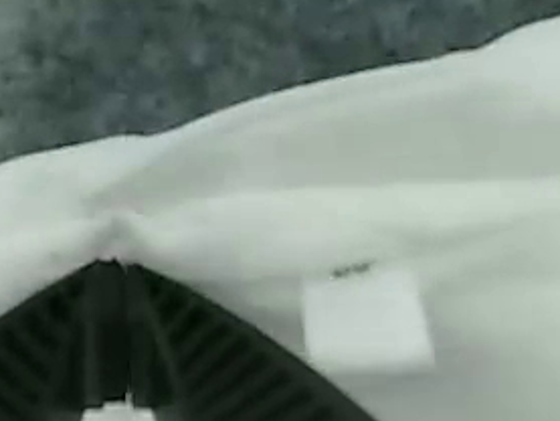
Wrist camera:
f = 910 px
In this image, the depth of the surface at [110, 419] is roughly 4.9 in.
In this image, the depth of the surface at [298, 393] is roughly 4.0 in.
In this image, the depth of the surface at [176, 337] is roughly 4.4 in.
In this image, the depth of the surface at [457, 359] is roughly 4.9 in.
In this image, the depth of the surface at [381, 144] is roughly 4.7 in.
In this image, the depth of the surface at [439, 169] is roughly 4.7 in.
